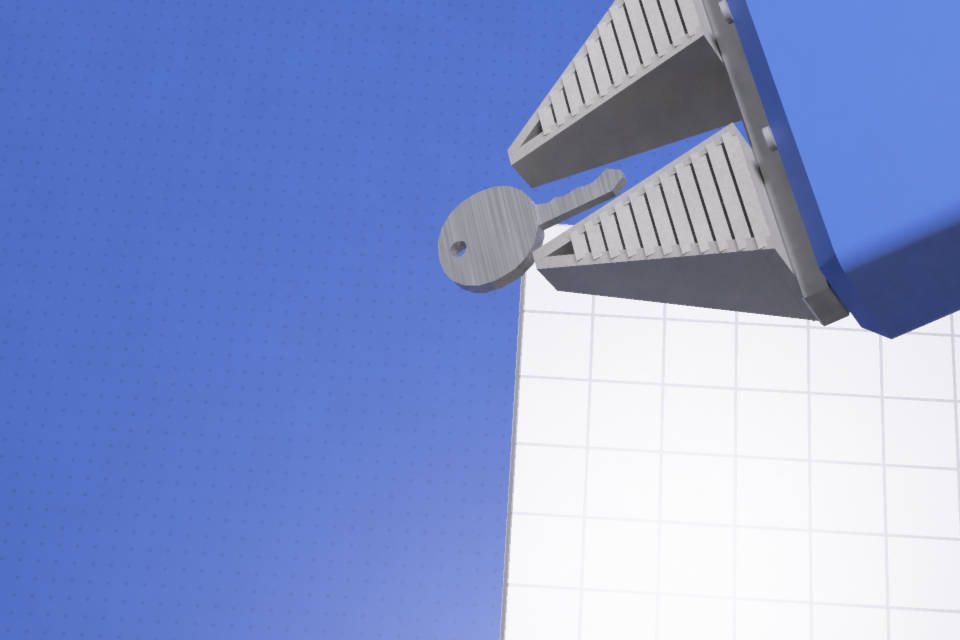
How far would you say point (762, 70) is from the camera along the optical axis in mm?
392

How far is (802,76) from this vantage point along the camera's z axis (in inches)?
15.12

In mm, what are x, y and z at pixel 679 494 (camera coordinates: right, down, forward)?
(72, 63, 732)

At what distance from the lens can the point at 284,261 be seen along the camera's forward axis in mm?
1552

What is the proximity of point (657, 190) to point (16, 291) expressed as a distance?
47.62 inches

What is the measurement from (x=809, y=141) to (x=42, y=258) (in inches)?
48.90

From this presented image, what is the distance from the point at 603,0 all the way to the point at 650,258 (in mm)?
1296

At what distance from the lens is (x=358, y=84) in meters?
1.62

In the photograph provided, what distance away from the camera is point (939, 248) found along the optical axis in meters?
0.36

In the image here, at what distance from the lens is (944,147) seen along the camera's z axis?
1.188 feet

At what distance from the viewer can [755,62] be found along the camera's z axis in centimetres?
39.4

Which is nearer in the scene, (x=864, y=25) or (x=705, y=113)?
(x=864, y=25)

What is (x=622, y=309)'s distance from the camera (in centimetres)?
76.5

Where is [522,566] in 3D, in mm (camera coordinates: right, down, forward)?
(15, 88, 720)

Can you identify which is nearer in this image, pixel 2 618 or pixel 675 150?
pixel 2 618

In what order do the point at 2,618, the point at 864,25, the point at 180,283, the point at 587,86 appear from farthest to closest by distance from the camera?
the point at 180,283, the point at 2,618, the point at 587,86, the point at 864,25

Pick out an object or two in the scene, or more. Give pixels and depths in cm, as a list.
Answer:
- key (509, 230): 42.1 cm
